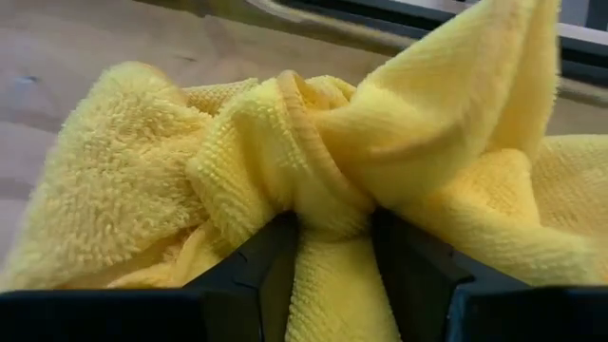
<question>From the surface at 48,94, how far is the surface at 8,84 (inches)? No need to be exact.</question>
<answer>1 inch.</answer>
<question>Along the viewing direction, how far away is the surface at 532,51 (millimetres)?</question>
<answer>89 millimetres.</answer>
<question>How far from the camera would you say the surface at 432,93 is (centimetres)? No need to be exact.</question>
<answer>9 centimetres.</answer>
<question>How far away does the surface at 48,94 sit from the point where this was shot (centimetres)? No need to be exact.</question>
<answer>18 centimetres.</answer>
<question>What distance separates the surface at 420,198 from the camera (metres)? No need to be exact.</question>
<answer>0.09 metres.</answer>
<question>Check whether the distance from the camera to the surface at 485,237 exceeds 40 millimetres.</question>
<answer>Yes.</answer>
